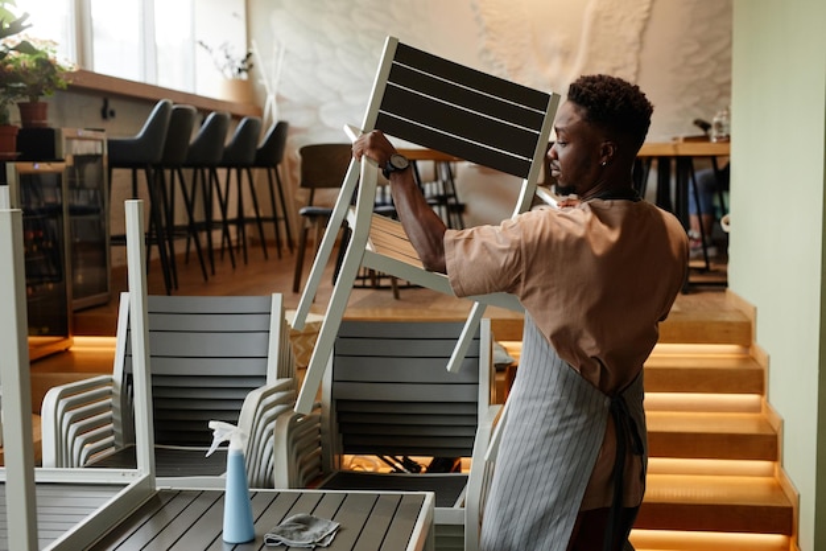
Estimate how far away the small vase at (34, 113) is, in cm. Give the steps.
Edge pixels: (19, 113), (48, 113)
Actual span ≈ 12.8 cm
Span in pixels = 48 - 19 = 29 px
Focal length ≈ 1070 px
Distance from the camera = focal length * actual span / span in pixels = 1070 * 12.8 / 29 = 472.3 cm
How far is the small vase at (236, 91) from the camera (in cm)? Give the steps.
Edge pixels: (221, 91), (254, 91)
Actual span ≈ 28.2 cm
Span in pixels = 254 - 221 = 33 px
Distance from the camera = focal length * actual span / span in pixels = 1070 * 28.2 / 33 = 914.4 cm
